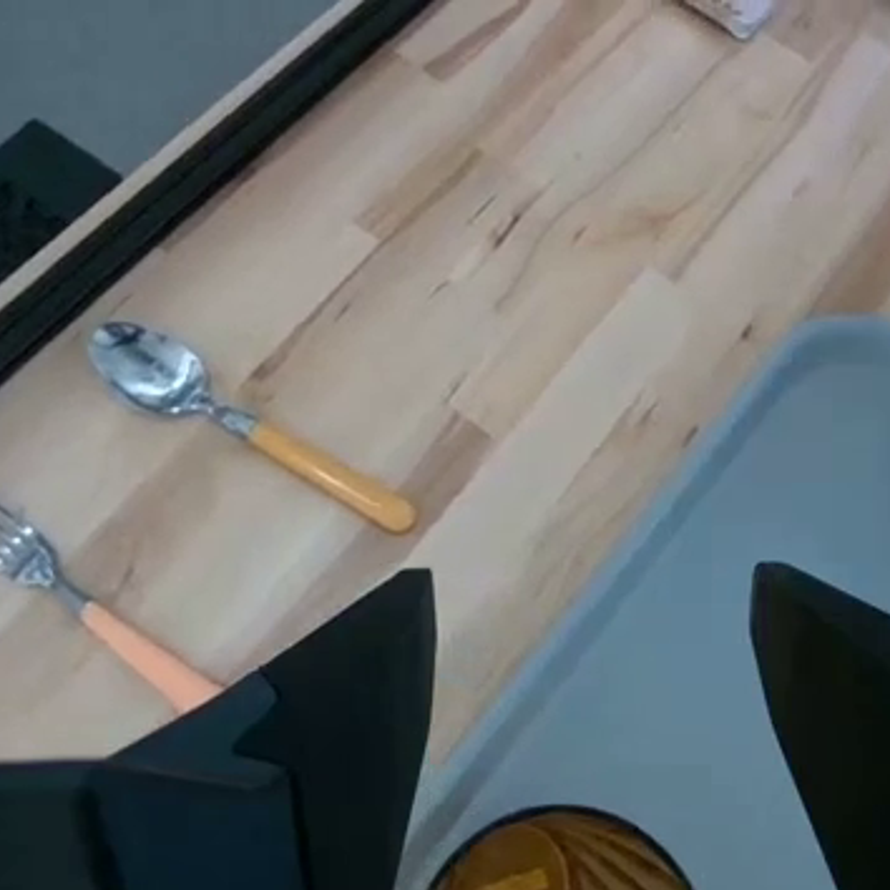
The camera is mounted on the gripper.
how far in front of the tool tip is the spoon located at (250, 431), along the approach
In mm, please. 316
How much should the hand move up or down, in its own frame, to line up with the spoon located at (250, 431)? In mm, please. down 78
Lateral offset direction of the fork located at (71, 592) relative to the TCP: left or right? left
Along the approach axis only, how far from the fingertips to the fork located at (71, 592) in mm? 258
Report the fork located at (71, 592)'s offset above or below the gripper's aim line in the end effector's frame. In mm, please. down 143
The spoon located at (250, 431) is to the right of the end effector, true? no
